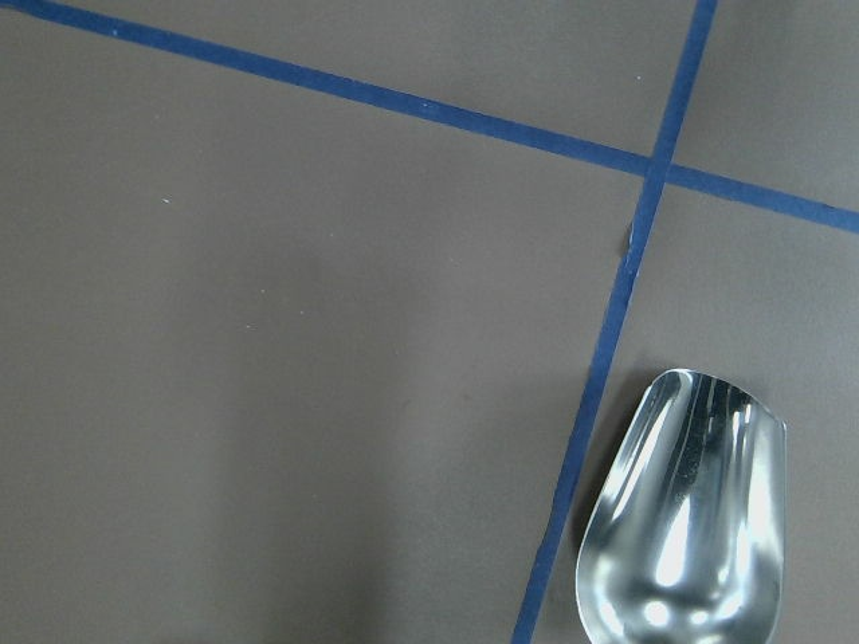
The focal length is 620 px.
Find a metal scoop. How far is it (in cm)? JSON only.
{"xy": [687, 515], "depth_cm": 30.5}
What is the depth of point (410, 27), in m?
0.313
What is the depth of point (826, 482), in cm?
32.4
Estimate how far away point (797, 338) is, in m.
0.319
